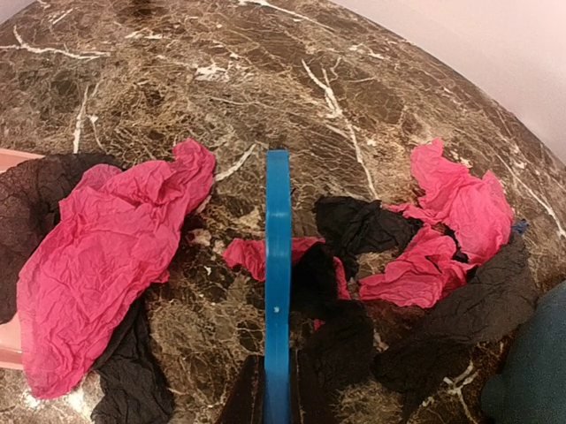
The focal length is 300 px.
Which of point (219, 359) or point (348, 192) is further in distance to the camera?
point (348, 192)

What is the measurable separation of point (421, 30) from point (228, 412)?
18.63 inches

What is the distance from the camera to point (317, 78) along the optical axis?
0.270 m

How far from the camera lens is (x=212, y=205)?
20.0 cm

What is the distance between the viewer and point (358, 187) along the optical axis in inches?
8.81

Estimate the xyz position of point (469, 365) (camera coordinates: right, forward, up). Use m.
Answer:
(0.147, 0.176, -0.115)

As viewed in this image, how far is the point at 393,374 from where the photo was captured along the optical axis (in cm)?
16.4

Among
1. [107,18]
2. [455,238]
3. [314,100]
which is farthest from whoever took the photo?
[107,18]

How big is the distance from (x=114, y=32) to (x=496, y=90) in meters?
0.514

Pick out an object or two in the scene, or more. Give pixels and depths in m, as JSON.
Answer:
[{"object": "blue hand brush", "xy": [277, 283], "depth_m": 0.090}]

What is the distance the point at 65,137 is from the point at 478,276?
33.1 centimetres

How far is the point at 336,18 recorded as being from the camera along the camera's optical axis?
33.3 centimetres

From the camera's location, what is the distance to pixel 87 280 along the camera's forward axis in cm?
13.9

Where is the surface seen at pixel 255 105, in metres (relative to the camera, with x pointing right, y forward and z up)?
(-0.016, 0.243, 0.090)

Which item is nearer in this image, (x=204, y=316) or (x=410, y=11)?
(x=204, y=316)

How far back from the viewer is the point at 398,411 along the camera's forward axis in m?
0.159

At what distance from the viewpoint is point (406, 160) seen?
0.801 feet

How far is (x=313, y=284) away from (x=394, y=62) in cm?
28.3
